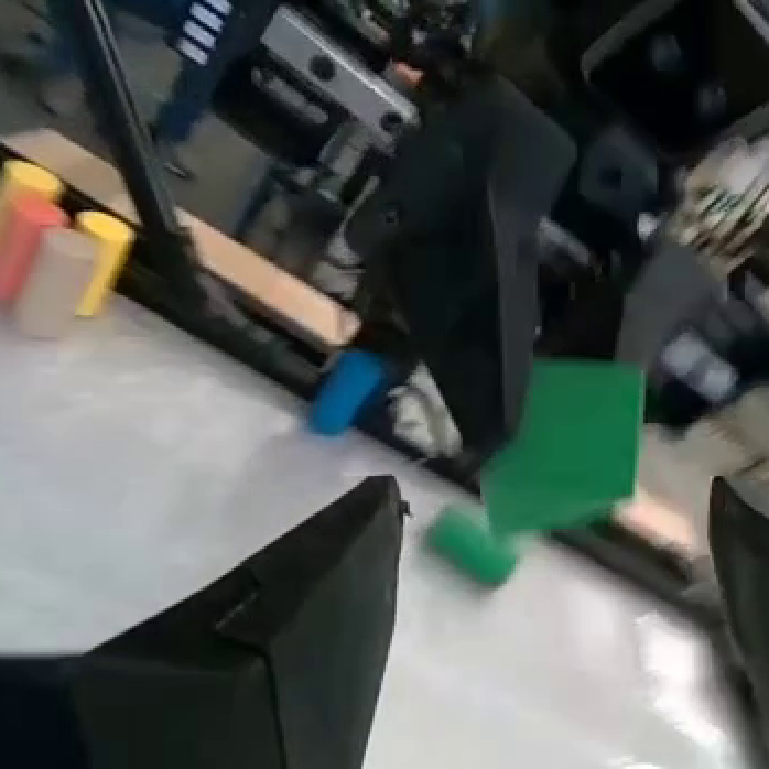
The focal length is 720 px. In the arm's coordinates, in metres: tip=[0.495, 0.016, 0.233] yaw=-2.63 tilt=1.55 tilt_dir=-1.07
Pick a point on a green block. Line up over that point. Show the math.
Green block: pixel (573, 448)
Spot straight below the gripper: below the image
Error right in the image ≈ 0.012 m
Error up in the image ≈ 0.037 m
Image right, in the arm's axes = (cos(yaw), sin(yaw)) = (cos(-2.63), sin(-2.63)) = (-0.872, -0.490)
Image up, in the arm's axes = (-sin(yaw), cos(yaw)) = (0.490, -0.872)
Move = error right × image right + error up × image up = 0.012 × (-0.872, -0.490) + 0.037 × (0.490, -0.872) = (0.008, -0.038) m
New position = tip + move = (0.495, 0.016) + (0.008, -0.038) = (0.503, -0.022) m
Length of the move = √(0.008² + (-0.038)²) = 0.039 m
Already lined up (within 0.02 m)? 0.039 ≥ 0.02, so no
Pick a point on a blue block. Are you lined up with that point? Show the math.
Blue block: pixel (344, 395)
Spot straight below the gripper: below the image
Error right in the image ≈ -0.014 m
Error up in the image ≈ 0.376 m
Image right, in the arm's axes = (cos(yaw), sin(yaw)) = (cos(-2.63), sin(-2.63)) = (-0.872, -0.490)
Image up, in the arm's axes = (-sin(yaw), cos(yaw)) = (0.490, -0.872)
Move = error right × image right + error up × image up = -0.014 × (-0.872, -0.490) + 0.376 × (0.490, -0.872) = (0.196, -0.321) m
New position = tip + move = (0.495, 0.016) + (0.196, -0.321) = (0.691, -0.305) m
Length of the move = √(0.196² + (-0.321)²) = 0.376 m
Lined up (within 0.02 m)? 0.376 ≥ 0.02, so no
